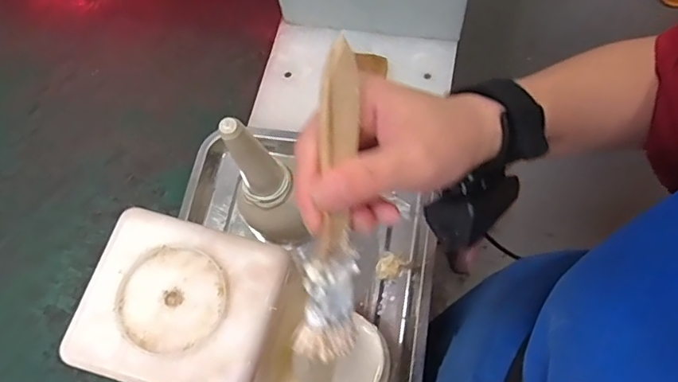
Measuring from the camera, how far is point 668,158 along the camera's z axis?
1.047 ft

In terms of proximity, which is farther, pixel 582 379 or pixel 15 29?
pixel 15 29

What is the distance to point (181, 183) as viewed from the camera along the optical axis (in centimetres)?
66.4

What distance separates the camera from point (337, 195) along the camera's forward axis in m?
0.214

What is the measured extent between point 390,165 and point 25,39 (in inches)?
32.20

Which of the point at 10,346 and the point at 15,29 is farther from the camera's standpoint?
the point at 15,29

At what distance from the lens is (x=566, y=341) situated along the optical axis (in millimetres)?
224

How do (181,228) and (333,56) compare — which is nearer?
(333,56)

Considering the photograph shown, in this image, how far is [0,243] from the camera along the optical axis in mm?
677

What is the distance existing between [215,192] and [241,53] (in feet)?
0.814

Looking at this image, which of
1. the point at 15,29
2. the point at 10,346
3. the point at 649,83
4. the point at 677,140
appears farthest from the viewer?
the point at 15,29

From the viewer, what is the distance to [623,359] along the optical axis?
0.198 m

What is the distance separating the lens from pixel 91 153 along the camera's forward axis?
70.6 cm

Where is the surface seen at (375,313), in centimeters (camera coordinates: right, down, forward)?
(3.9, 13.1, 54.2)

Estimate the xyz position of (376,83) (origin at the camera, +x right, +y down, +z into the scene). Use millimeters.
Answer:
(17, -50, 236)

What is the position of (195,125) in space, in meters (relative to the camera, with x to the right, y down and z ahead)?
(-0.199, -0.091, 0.704)

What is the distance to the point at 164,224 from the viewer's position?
41.6 centimetres

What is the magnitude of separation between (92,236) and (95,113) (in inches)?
7.55

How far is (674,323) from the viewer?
0.609 feet

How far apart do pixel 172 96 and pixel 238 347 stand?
18.48 inches

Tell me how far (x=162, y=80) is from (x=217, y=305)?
18.43 inches

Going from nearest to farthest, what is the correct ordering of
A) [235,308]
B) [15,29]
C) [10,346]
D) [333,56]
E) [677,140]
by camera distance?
[333,56]
[677,140]
[235,308]
[10,346]
[15,29]
